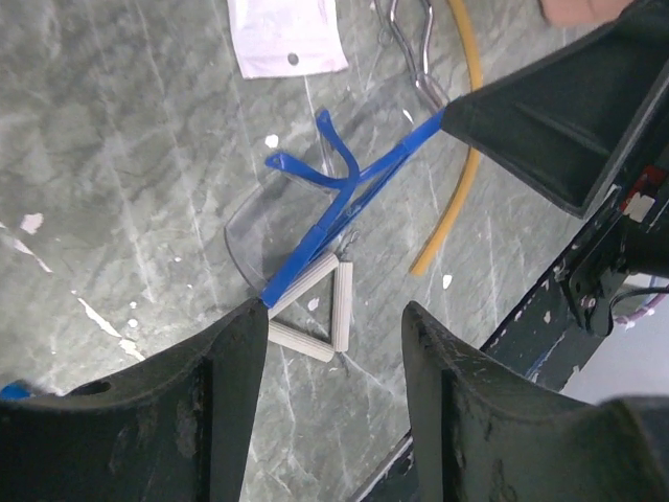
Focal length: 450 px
When the point at (20, 242) and the point at (287, 310) are compared by camera distance, the farther is the point at (287, 310).
A string stretched from the point at (349, 123) to the point at (287, 310) would measure 4.4 in.
Of the point at (488, 65) and the point at (179, 181), the one with the larger depth is the point at (488, 65).
As for the point at (439, 455) and the point at (428, 189), the farther away is the point at (428, 189).
The camera is separated from the point at (349, 123) by 10.1 in.
The Euclidean distance from the point at (488, 65) to the point at (179, 181) measures 8.7 in.
